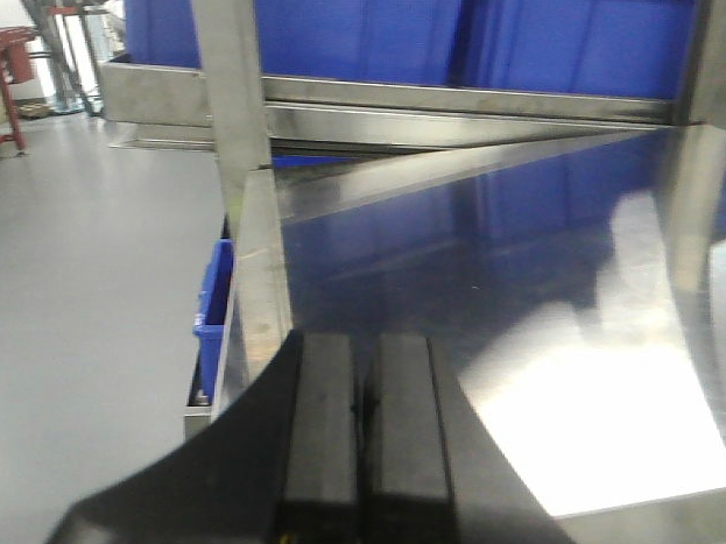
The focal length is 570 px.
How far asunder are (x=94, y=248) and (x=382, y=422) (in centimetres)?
221.3

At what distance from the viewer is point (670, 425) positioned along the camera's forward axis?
283 millimetres

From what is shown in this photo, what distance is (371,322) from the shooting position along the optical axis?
372mm

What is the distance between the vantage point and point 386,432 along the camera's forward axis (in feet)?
0.27

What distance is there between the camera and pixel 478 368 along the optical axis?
32.6 cm

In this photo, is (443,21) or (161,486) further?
(443,21)

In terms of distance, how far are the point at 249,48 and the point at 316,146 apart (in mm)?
134

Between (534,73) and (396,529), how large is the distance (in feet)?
2.61

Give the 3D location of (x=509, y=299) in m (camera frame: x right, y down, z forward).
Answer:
(0.097, 0.018, 0.387)

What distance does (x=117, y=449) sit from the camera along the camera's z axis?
3.889 feet

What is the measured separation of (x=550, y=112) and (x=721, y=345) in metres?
0.48

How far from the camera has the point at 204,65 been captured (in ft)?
2.00

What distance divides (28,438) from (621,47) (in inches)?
51.50

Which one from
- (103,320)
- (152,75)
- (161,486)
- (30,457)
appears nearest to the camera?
(161,486)

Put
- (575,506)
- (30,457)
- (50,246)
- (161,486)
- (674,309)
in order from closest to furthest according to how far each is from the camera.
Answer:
(161,486) → (575,506) → (674,309) → (30,457) → (50,246)

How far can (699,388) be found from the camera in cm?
30.5

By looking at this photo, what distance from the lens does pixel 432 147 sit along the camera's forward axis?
714mm

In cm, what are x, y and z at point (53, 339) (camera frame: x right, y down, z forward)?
(-83.5, 18.2, 155.5)

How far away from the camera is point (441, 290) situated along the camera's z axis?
15.83 inches

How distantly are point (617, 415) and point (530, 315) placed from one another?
9.2 cm

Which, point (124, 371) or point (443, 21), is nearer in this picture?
point (443, 21)

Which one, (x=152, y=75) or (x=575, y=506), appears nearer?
(x=575, y=506)

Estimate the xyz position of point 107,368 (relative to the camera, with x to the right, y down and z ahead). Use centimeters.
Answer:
(-62.9, 23.8, 142.6)
